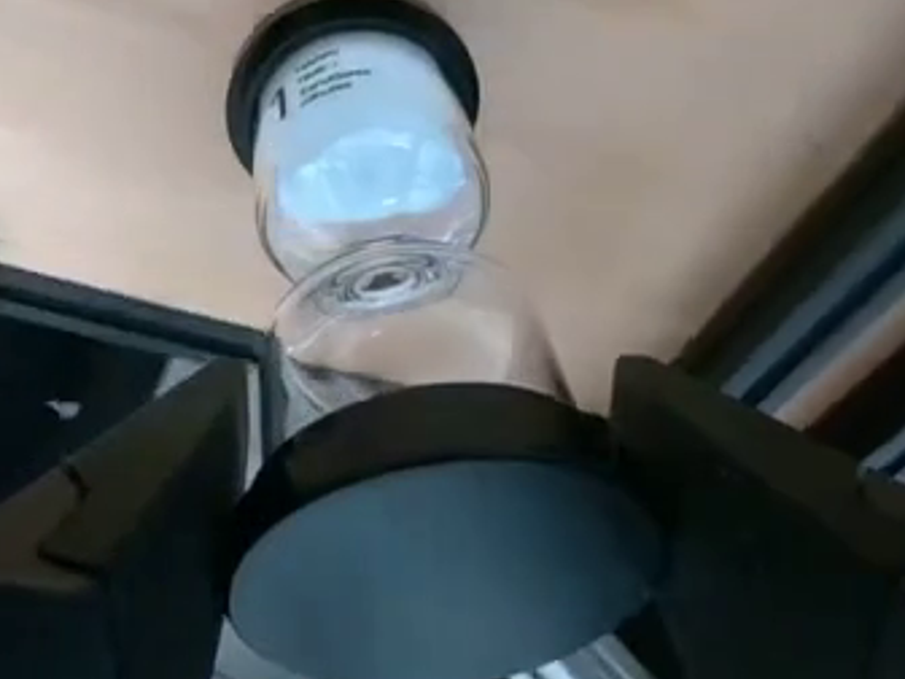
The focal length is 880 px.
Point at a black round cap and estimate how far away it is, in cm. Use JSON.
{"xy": [443, 551], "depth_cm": 8.3}
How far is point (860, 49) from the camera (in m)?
0.183
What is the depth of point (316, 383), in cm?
9.4
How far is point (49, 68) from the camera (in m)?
0.193
